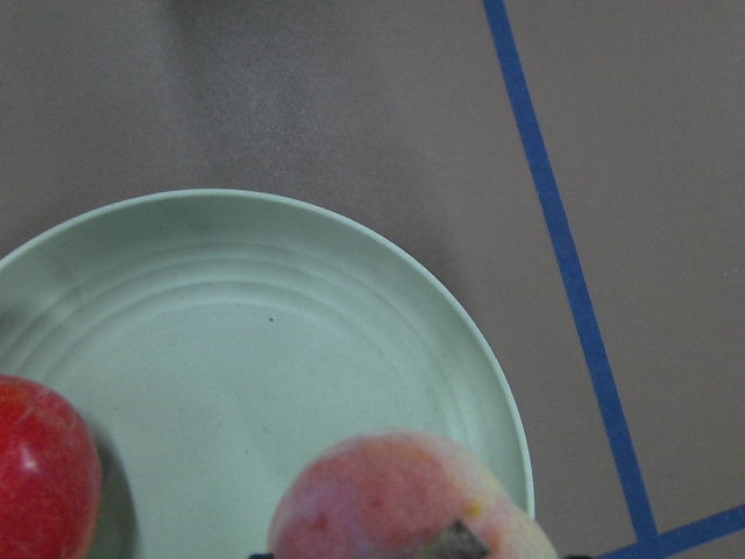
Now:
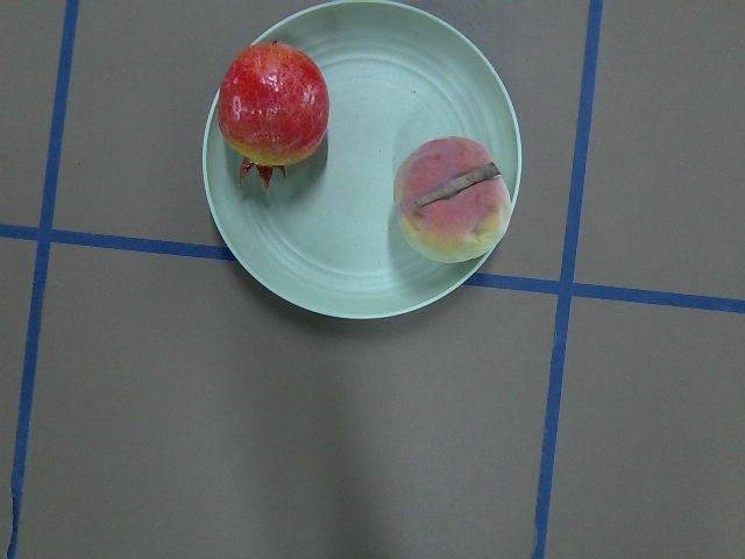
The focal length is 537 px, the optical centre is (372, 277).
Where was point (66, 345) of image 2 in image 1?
out of view
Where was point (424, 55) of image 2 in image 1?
[264, 252]
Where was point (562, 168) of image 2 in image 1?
[567, 350]
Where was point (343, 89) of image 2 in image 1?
[136, 364]
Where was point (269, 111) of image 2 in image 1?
out of view
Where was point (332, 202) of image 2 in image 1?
out of view
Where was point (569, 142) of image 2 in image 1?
[560, 304]
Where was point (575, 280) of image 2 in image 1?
[660, 531]
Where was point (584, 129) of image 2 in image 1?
[575, 274]
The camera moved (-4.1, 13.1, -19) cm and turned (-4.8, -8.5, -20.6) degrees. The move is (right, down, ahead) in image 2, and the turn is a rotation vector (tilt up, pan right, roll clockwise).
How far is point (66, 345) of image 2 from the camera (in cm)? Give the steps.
Match in image 1: out of view, so can't triangulate
Depth: about 41.6 cm
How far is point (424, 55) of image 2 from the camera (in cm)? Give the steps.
Match in image 1: (264, 252)
Lens distortion: small
With the camera's turn undone = (264, 252) rotated by (4.8, 8.5, 20.6) degrees = (366, 186)
Shift in y = 186 - 55 = 131 px
Pixels from centre = 186 - 277 = -91 px
Depth = (focal length * move down - pixels from centre * move ahead) / shift = (537 * 13.1 - (-91) * (-19)) / 131 = (7034.7 - 1729) / 131 = 5305.7 / 131 = 40.5 cm
